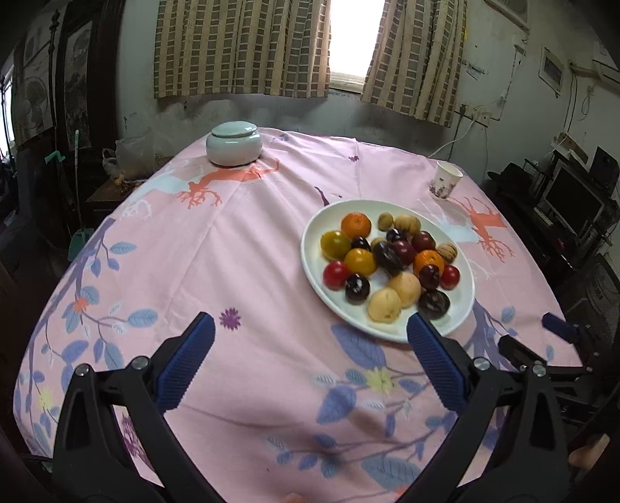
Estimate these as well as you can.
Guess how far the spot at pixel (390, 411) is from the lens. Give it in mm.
around 182 millimeters

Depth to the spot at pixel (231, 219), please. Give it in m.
around 0.368 meters

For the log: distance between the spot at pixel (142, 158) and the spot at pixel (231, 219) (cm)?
around 87.3 centimeters

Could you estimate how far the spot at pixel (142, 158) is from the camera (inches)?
around 33.1 inches

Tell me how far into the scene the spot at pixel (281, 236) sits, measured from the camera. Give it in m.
around 0.352 meters

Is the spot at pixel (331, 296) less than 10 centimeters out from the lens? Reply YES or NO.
NO

